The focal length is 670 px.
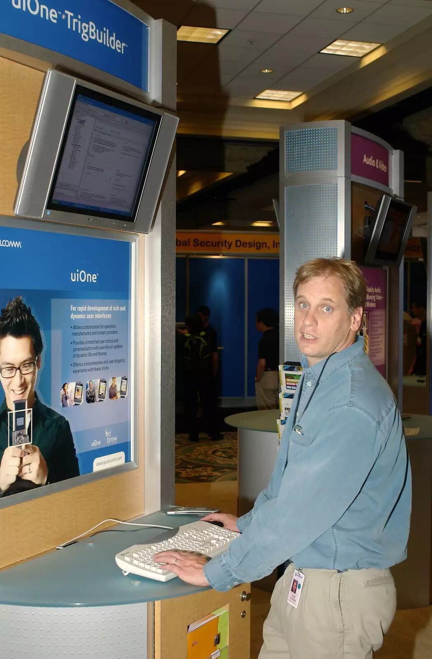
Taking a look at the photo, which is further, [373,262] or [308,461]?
[373,262]

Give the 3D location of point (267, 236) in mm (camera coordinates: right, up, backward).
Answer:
(779, 1394, -10133)

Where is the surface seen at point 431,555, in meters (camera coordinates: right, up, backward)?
(1.33, -1.39, -4.17)

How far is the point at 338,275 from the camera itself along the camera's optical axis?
6.18 feet

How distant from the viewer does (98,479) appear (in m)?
2.27

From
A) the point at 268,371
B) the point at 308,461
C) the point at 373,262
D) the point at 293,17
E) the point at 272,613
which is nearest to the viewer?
the point at 308,461

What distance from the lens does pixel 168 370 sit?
2.53 m

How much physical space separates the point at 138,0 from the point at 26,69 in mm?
4467

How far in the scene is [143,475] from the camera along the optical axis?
2.50m

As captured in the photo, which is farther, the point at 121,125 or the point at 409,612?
the point at 409,612

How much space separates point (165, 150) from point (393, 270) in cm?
367

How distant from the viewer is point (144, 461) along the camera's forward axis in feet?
8.19

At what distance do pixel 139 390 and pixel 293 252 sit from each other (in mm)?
2509

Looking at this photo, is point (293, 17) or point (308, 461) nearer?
point (308, 461)

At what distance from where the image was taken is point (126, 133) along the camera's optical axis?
2.07 meters

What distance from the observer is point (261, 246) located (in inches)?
398

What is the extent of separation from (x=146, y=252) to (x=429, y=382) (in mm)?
5593

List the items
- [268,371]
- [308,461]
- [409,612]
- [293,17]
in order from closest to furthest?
[308,461] → [409,612] → [293,17] → [268,371]

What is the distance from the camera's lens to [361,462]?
1654mm

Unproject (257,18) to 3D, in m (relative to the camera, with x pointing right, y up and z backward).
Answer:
(0.39, 2.92, -6.34)

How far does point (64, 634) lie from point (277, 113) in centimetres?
828

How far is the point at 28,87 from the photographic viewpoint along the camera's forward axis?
198cm

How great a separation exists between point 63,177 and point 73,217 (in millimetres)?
139
